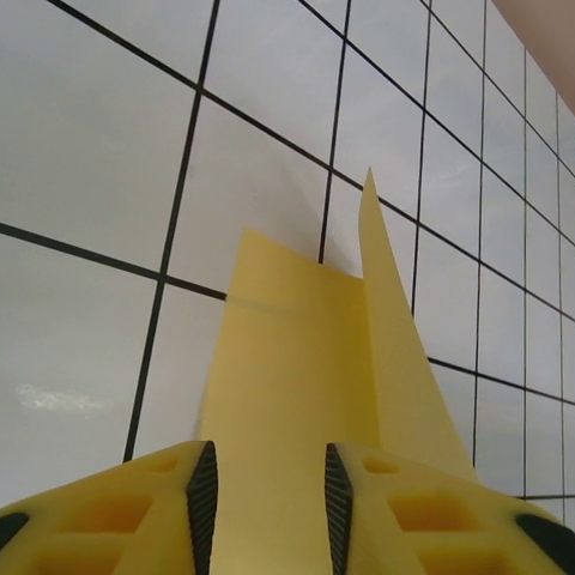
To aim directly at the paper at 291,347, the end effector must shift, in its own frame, down.
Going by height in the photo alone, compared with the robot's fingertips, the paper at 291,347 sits higher.
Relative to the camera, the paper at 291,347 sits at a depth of 26.2 cm.
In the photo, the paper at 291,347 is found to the right of the gripper.
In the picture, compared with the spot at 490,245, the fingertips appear lower.
